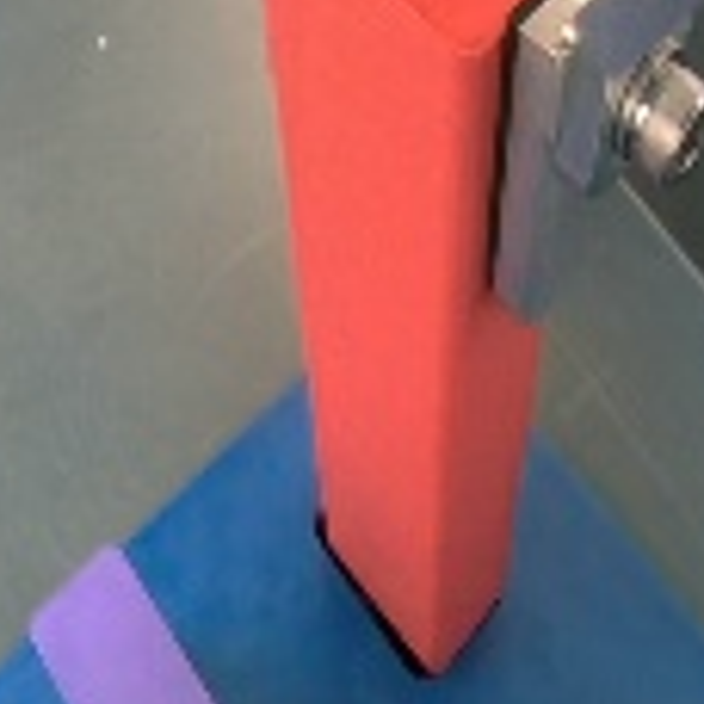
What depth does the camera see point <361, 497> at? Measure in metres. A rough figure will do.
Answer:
About 0.21 metres
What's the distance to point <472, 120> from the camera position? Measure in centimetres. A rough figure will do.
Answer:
About 12 centimetres
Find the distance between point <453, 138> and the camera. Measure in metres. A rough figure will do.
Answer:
About 0.12 metres
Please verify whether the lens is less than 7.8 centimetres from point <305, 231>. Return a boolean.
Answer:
False
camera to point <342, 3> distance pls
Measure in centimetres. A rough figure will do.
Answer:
About 12 centimetres
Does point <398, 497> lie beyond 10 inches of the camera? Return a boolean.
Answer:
False
